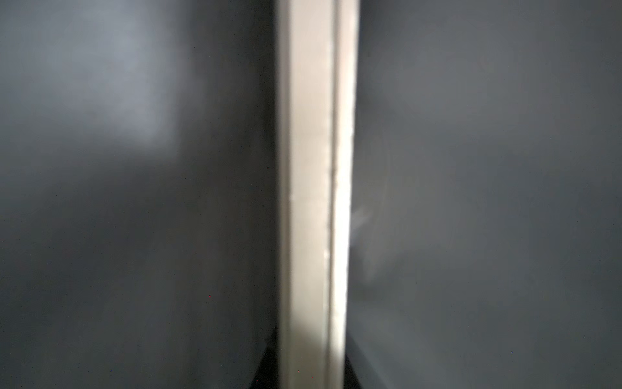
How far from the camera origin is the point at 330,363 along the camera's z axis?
5.6 centimetres

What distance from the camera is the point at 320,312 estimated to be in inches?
2.10

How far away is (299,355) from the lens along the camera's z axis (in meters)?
0.054

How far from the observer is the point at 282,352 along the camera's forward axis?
0.181 ft

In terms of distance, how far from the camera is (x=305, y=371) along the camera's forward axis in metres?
0.054
